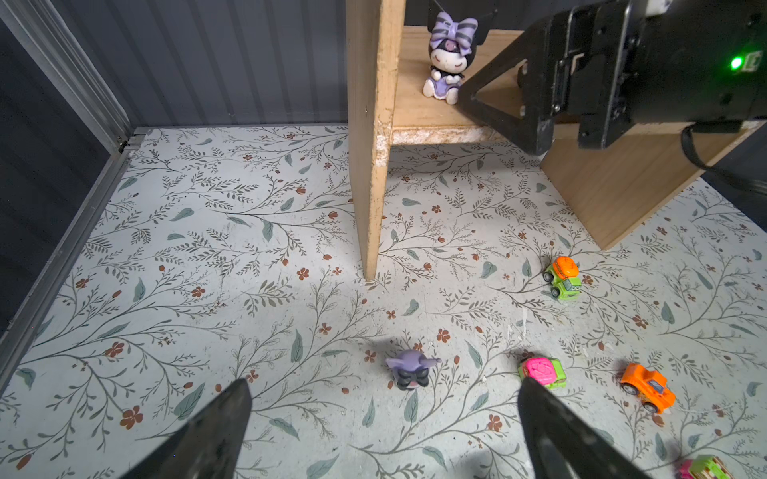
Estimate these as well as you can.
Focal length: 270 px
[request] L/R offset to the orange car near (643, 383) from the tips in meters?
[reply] 0.293 to the right
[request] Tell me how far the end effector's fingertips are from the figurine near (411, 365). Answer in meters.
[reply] 0.182
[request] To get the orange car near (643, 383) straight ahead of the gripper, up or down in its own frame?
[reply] down
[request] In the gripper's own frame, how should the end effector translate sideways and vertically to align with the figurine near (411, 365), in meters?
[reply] 0.029 to the right and 0.132 down
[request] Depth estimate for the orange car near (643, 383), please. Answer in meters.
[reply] 0.300
